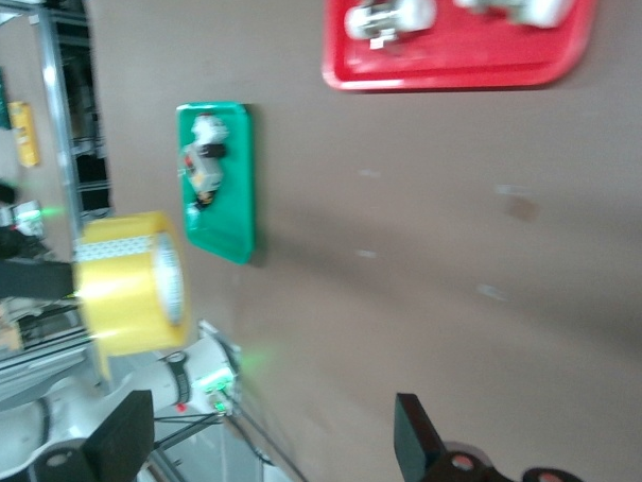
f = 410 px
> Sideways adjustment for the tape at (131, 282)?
My estimate is 13.2 centimeters to the left.
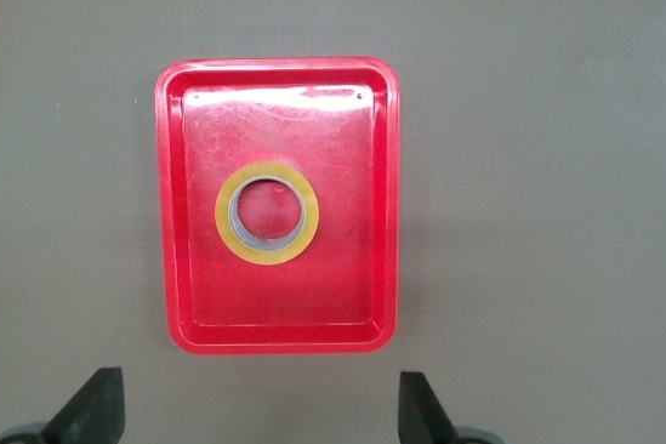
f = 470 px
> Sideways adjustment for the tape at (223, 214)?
My estimate is 6.4 centimeters to the left.
